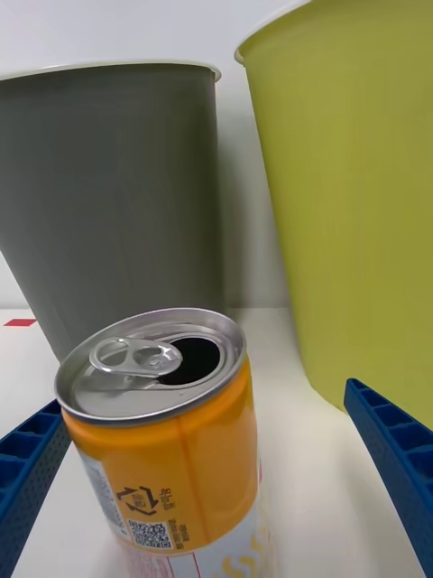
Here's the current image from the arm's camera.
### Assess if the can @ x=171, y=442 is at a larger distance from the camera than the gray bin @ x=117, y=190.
No

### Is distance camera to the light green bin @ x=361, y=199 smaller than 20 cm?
Yes

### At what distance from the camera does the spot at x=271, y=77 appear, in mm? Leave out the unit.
169

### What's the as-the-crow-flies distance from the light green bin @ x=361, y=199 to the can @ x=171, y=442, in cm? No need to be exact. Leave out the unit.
14

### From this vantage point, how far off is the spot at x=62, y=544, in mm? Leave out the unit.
188

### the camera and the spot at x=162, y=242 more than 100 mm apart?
Yes

